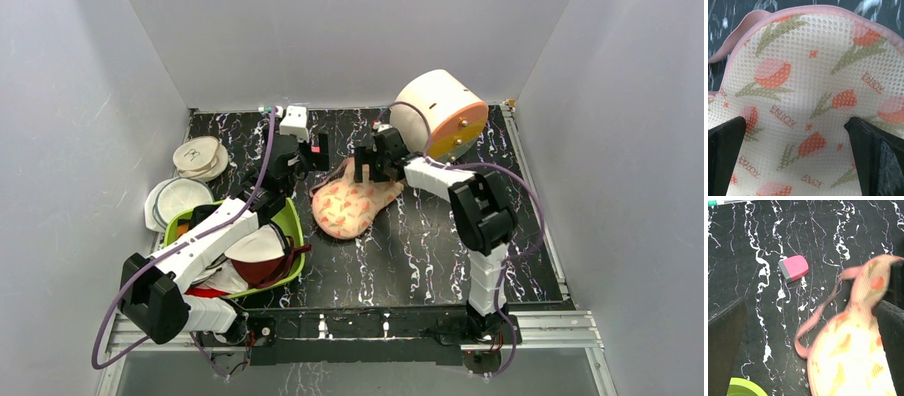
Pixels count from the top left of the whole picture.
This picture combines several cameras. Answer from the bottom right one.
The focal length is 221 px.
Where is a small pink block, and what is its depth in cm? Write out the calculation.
Location: (794, 267)
Edges: (782, 273), (807, 262)
Size in the image = sqrt((807 - 782)^2 + (273 - 262)^2) = 27 px
Physical size: about 5.2 cm
Depth = focal length * physical size / size in the image = 221 * 5.2 / 27 = 42.6 cm
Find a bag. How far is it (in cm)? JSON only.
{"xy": [856, 353], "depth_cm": 33.4}
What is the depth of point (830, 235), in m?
0.48
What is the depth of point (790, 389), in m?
0.35
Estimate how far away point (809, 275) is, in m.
0.44
